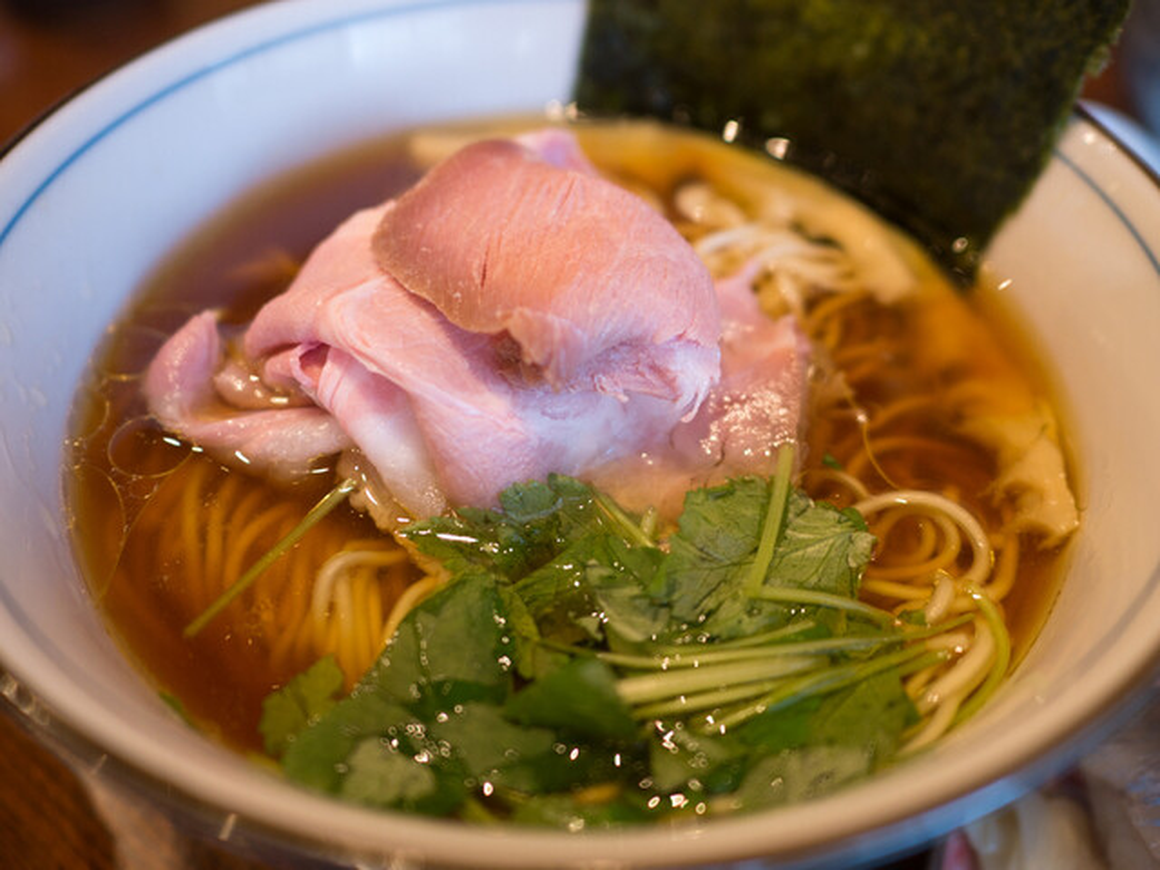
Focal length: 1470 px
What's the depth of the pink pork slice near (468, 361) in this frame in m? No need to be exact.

About 0.24 m.

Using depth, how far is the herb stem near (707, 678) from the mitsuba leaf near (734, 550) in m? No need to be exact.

About 0.02 m.

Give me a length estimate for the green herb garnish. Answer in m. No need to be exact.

About 0.10 m.

